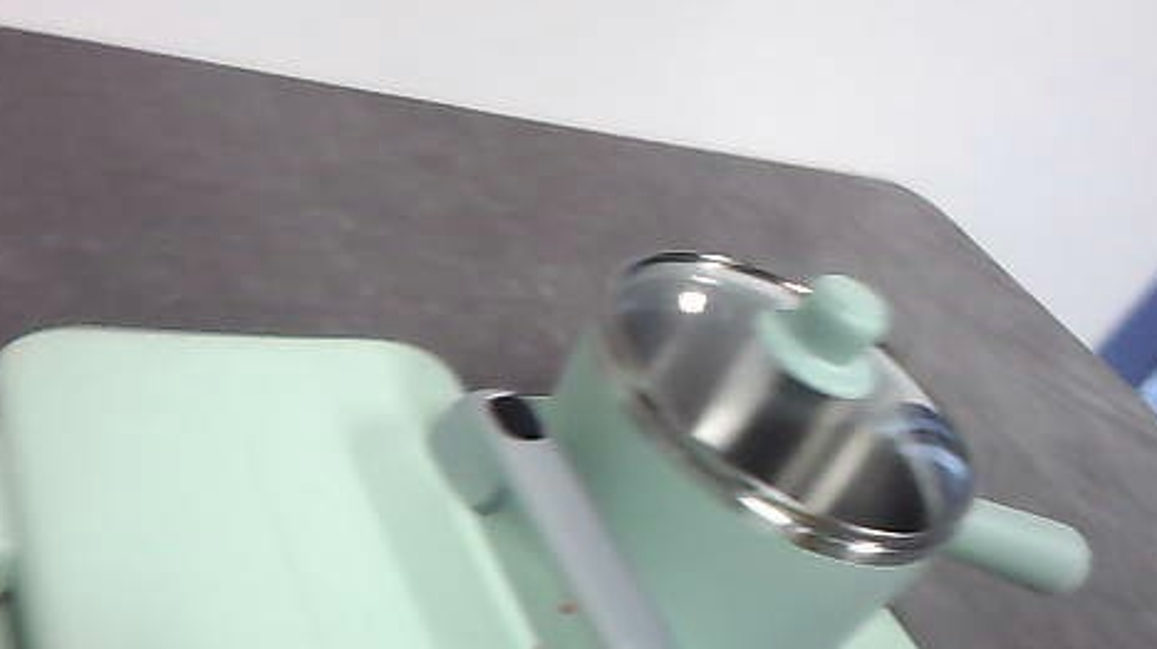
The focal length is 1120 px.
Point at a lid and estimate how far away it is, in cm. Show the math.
Location: (754, 370)
Edge pixels: (644, 260), (952, 526)
Apparent size = sqrt((952 - 644)**2 + (526 - 260)**2) = 407 px
Physical size ~ 15.0 cm
Depth = focal length * physical size / apparent size = 1120 * 15.0 / 407 = 41.3 cm
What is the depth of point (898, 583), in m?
0.395
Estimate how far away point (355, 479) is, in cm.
36.9
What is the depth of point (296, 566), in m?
0.332
